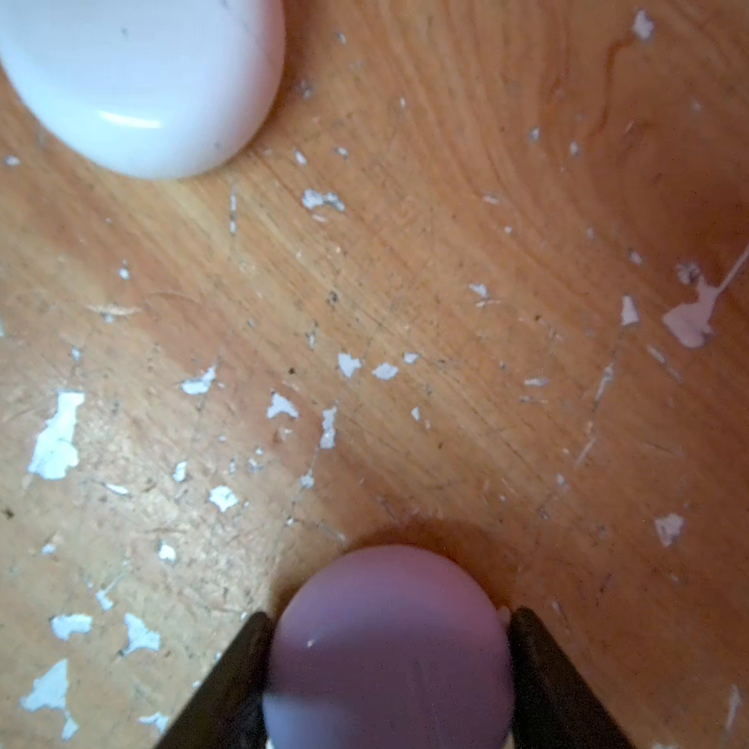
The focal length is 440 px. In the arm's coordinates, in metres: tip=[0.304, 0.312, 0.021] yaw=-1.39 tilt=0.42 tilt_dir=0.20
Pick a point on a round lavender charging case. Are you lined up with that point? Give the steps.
Round lavender charging case: at (391, 669)
Spot straight below the gripper: (386, 633)
Error right in the picture ≈ 0.001 m
Error up in the picture ≈ 0.002 m
Picture right, in the arm's axes = (cos(yaw), sin(yaw)) = (cos(-1.39), sin(-1.39)) = (0.180, -0.984)
Picture up, in the arm's axes = (-sin(yaw), cos(yaw)) = (0.984, 0.180)
Move = error right × picture right + error up × picture up = 0.001 × (0.180, -0.984) + 0.002 × (0.984, 0.180) = (0.002, -0.001) m
Goal = tip + move = (0.304, 0.312) + (0.002, -0.001) = (0.306, 0.311) m
Length of the move = √(0.002² + (-0.001)²) = 0.002 m
Lined up (within 0.02 m)? 0.002 < 0.02, so yes
